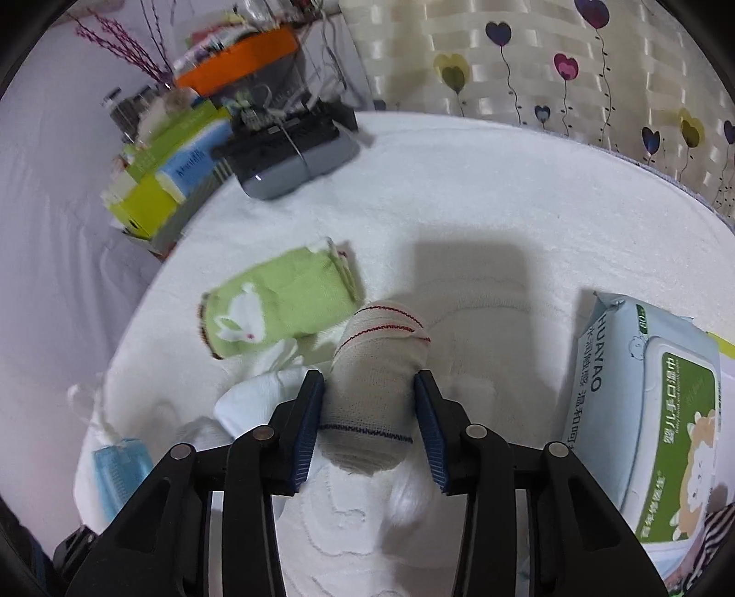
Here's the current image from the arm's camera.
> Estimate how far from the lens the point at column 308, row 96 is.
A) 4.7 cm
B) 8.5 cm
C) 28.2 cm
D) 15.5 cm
C)
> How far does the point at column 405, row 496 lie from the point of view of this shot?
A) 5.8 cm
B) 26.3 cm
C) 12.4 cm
C)
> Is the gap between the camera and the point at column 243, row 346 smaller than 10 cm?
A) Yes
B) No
B)
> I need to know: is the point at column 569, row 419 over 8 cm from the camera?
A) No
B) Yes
B)
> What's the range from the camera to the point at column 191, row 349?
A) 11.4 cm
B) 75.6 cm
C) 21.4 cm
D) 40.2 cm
C)
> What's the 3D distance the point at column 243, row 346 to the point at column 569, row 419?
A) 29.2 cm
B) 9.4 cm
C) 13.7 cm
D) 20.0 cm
D)
